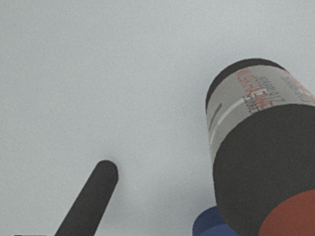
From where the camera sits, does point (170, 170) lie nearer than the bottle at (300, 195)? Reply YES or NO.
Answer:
NO
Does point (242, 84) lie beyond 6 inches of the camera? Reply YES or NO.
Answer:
NO
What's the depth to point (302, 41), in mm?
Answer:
approximately 136 millimeters
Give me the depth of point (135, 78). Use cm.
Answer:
approximately 15 centimeters
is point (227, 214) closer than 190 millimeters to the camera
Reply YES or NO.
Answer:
YES
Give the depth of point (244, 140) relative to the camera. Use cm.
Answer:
approximately 8 centimeters
